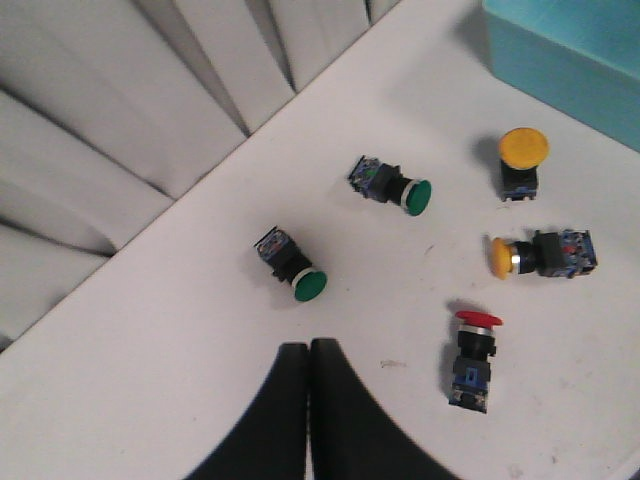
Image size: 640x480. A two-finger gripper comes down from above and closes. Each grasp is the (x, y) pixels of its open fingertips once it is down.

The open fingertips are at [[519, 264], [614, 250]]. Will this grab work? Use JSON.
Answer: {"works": false, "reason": "finger_hits_object"}

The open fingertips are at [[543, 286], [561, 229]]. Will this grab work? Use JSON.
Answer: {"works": true}

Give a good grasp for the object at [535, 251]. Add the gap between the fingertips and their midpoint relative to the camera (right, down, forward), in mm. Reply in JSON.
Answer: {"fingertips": [[534, 227], [545, 289]], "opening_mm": 58, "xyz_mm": [198, 36, 445]}

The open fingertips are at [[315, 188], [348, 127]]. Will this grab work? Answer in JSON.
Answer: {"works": false, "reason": "misses"}

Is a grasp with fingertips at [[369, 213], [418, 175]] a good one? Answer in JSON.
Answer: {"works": true}

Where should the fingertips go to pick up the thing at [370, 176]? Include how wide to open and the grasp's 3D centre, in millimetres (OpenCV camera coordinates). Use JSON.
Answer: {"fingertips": [[377, 213], [405, 167]], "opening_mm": 58, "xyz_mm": [74, -29, 514]}

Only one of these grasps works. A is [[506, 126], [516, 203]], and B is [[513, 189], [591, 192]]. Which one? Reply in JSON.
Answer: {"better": "A", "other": "finger_hits_object"}

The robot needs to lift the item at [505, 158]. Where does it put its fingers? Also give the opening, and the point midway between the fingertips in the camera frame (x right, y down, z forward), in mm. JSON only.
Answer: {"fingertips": [[484, 159], [558, 166]], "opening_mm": 60, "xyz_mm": [178, -49, 440]}

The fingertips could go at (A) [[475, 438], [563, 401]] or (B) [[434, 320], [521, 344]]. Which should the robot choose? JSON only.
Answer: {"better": "B", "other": "slips"}

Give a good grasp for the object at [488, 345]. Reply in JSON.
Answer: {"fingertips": [[443, 356], [507, 368]]}

